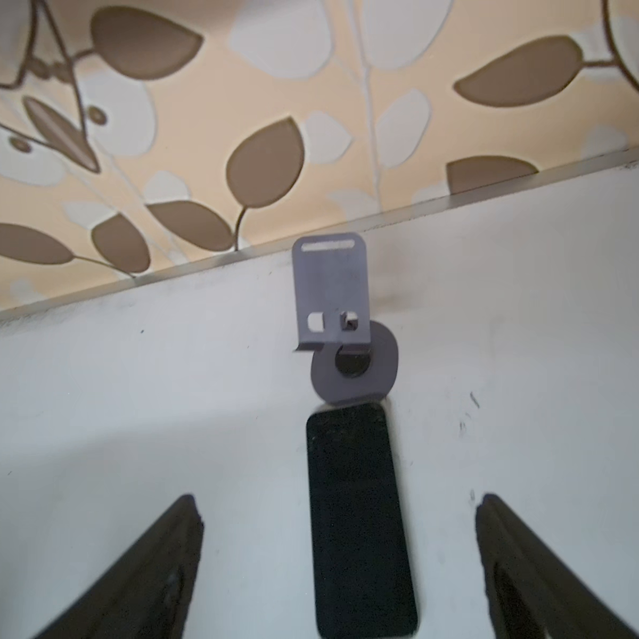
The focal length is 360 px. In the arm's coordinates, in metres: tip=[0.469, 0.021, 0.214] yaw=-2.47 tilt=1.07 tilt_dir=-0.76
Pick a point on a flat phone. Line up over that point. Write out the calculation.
Flat phone: pixel (359, 519)
Where the gripper would land: (403, 544)
Gap right in the picture ≈ -0.032 m
Gap up in the picture ≈ 0.015 m
Picture right, in the arm's axes = (cos(yaw), sin(yaw)) = (cos(-2.47), sin(-2.47)) = (-0.783, -0.622)
Picture up, in the arm's axes = (-sin(yaw), cos(yaw)) = (0.622, -0.783)
Move = gap right · picture right + gap up · picture up = -0.032 · (-0.783, -0.622) + 0.015 · (0.622, -0.783) = (0.034, 0.008) m
Target = tip + move = (0.469, 0.021) + (0.034, 0.008) = (0.503, 0.029) m
Distance to move = √(0.034² + 0.008²) = 0.035 m
Lined up before the move (within 0.02 m)? 0.035 ≥ 0.02, so no
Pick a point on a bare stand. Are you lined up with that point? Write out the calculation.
Bare stand: pixel (331, 293)
Where the gripper would land: (403, 544)
Gap right in the picture ≈ -0.030 m
Gap up in the picture ≈ 0.150 m
Picture right, in the arm's axes = (cos(yaw), sin(yaw)) = (cos(-2.47), sin(-2.47)) = (-0.783, -0.622)
Picture up, in the arm's axes = (-sin(yaw), cos(yaw)) = (0.622, -0.783)
Move = gap right · picture right + gap up · picture up = -0.030 · (-0.783, -0.622) + 0.150 · (0.622, -0.783) = (0.117, -0.099) m
Target = tip + move = (0.469, 0.021) + (0.117, -0.099) = (0.586, -0.078) m
Distance to move = √(0.117² + (-0.099)²) = 0.153 m
Lined up (within 0.02 m)? 0.153 ≥ 0.02, so no
